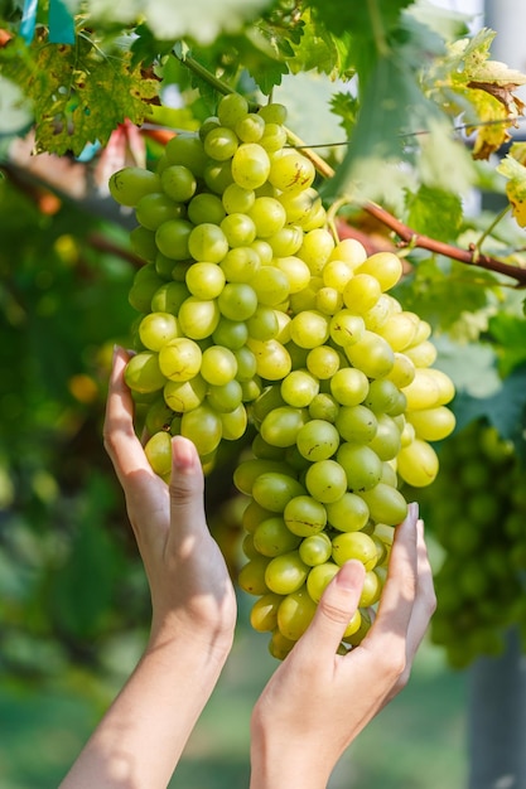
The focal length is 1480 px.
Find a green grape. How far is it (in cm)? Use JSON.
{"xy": [295, 614], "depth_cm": 73.0}
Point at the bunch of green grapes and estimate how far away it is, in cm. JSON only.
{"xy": [280, 359], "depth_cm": 74.2}
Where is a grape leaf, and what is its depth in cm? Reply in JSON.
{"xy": [83, 95], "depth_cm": 76.9}
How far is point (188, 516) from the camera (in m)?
0.731
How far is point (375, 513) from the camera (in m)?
0.751
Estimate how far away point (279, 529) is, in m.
0.736
